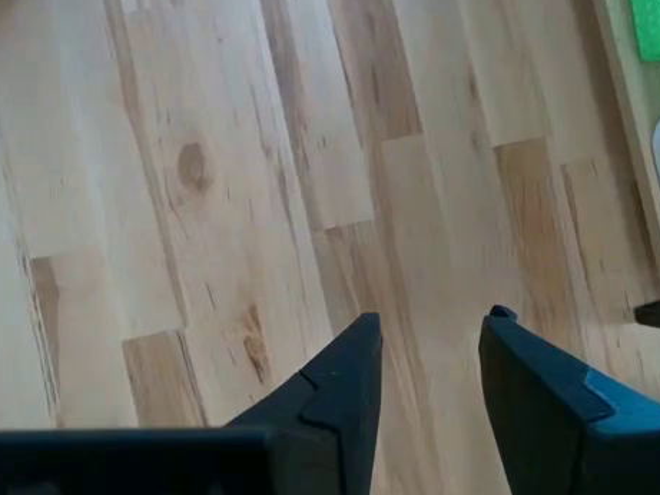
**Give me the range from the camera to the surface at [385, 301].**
30.6 cm

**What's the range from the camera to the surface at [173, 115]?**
31.8 cm

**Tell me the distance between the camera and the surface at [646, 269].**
29.7 cm

